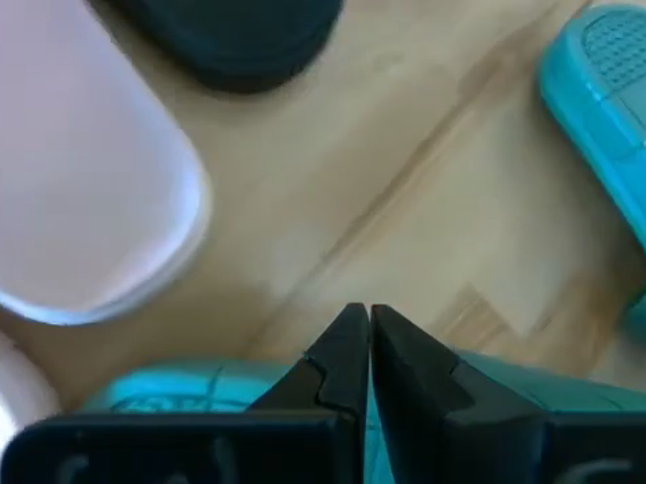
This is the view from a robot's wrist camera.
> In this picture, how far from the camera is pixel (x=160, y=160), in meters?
0.134
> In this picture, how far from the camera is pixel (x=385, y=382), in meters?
0.085
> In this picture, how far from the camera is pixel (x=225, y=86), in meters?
0.161
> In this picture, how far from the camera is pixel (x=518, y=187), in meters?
0.205
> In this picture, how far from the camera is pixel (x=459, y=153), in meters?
0.196
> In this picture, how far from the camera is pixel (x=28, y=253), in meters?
0.123
